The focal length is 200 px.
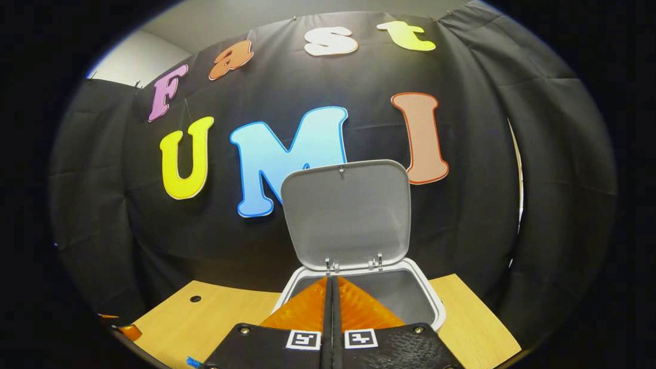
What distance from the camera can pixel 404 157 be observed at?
18.87 inches

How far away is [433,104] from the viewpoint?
465mm

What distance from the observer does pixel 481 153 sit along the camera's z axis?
444mm

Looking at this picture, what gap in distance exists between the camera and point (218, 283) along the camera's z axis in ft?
1.908

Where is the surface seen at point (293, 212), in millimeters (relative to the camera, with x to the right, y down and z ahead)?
(-52, 48, 279)

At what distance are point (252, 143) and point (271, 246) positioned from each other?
13.68 inches

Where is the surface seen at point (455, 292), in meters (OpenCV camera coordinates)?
(0.396, 0.368, 0.398)

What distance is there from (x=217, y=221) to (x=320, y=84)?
0.578 metres

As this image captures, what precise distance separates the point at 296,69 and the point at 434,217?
0.671 metres

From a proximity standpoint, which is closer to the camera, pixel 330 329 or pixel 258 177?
pixel 330 329

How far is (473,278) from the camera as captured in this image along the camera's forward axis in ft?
1.475

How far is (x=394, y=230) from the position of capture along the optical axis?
26.9 centimetres

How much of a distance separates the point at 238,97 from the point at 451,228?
0.838 metres

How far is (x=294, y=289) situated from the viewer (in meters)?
0.250

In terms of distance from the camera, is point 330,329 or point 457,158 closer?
point 330,329

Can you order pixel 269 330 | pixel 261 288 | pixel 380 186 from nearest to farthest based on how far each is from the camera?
pixel 269 330
pixel 380 186
pixel 261 288

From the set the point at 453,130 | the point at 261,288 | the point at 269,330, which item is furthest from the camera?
the point at 261,288

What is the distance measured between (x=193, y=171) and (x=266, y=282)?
0.496 metres

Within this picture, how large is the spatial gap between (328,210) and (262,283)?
0.504m

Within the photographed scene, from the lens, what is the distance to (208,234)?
545 millimetres

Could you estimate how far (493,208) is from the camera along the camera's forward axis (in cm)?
42.5

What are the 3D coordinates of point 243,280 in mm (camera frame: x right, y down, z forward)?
(-312, 392, 562)
